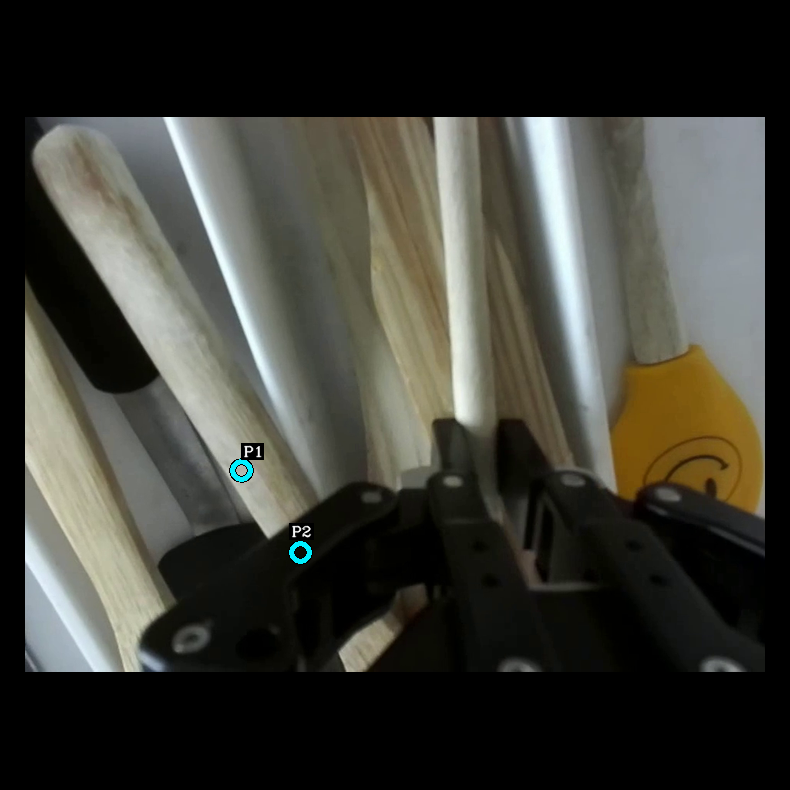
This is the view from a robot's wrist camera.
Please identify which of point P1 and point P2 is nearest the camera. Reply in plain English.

Point P2, it seems.

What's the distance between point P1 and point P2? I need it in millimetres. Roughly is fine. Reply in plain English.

Around 74 mm.

